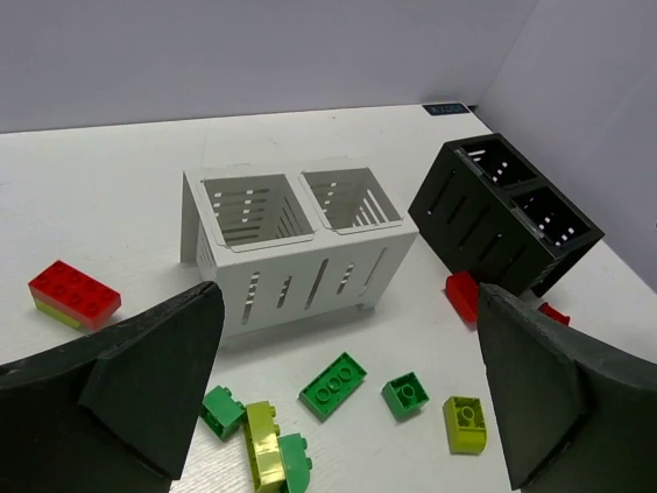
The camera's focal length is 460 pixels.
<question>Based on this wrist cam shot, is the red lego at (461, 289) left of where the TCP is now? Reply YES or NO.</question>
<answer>NO</answer>
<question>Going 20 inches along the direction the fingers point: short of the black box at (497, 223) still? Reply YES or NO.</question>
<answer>NO</answer>
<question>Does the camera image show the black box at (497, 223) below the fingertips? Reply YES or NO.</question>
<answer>NO.</answer>
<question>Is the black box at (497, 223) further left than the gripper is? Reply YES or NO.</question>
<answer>NO</answer>
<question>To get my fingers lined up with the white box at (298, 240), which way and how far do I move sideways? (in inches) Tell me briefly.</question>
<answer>For the white box at (298, 240): 1.9 inches to the left.</answer>
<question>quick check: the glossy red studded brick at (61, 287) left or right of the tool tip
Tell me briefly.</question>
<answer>Left!</answer>
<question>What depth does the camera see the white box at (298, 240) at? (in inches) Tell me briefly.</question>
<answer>Estimated at 14.7 inches.</answer>
